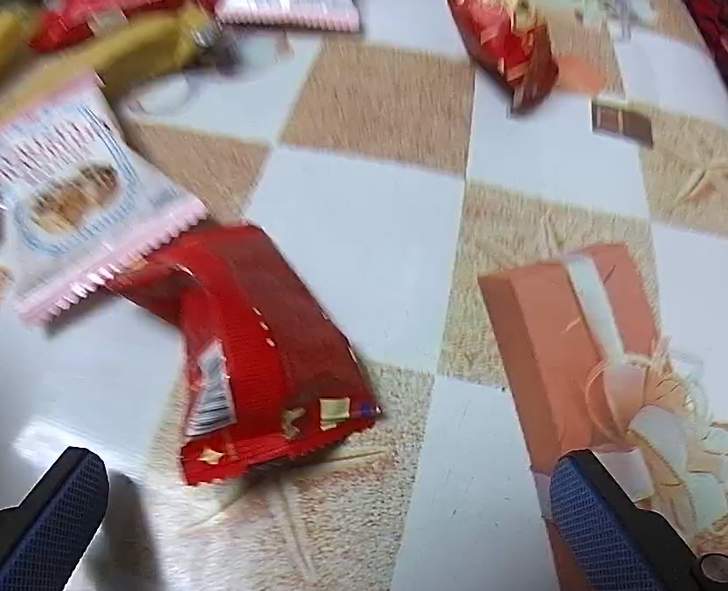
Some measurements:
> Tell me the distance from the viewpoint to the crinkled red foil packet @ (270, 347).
10.7cm
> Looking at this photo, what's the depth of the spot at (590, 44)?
21.0cm
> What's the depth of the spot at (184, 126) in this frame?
16.8cm
